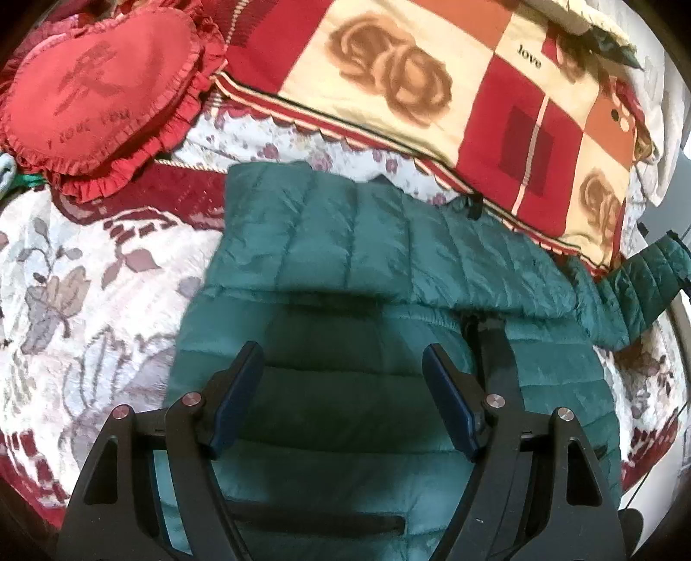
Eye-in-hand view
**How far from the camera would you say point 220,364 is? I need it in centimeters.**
Point 220,364 sits about 14 cm away.

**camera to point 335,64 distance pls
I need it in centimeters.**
Around 29 cm.

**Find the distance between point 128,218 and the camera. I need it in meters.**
Looks like 0.26 m.

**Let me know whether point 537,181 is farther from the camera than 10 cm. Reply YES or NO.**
YES

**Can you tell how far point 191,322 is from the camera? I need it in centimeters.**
15 cm, roughly.

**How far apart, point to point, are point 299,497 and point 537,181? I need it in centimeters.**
Straight line: 53 cm.

